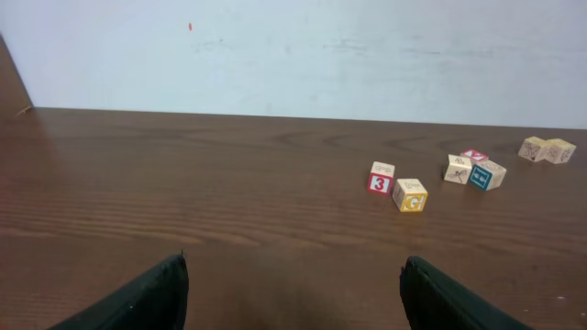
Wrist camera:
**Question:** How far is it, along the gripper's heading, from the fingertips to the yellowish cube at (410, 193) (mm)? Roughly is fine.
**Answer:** 239 millimeters

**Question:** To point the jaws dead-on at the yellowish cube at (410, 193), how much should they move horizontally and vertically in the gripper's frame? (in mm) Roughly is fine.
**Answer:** 139 millimeters right, then 117 millimeters down

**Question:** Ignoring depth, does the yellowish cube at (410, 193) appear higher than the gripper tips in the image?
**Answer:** yes

